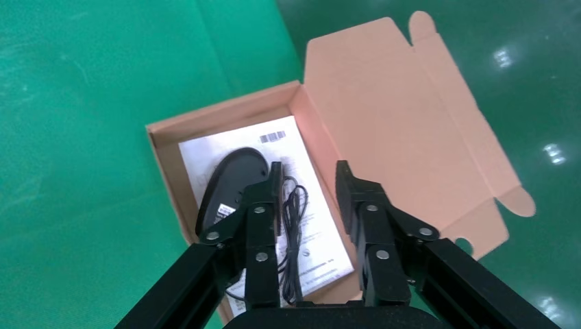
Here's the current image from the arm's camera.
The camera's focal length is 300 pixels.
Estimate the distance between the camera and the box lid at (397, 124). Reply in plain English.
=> In this image, the depth of the box lid at (397, 124) is roughly 34.8 cm.
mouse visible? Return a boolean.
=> True
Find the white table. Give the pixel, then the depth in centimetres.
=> The camera can't see the white table from here.
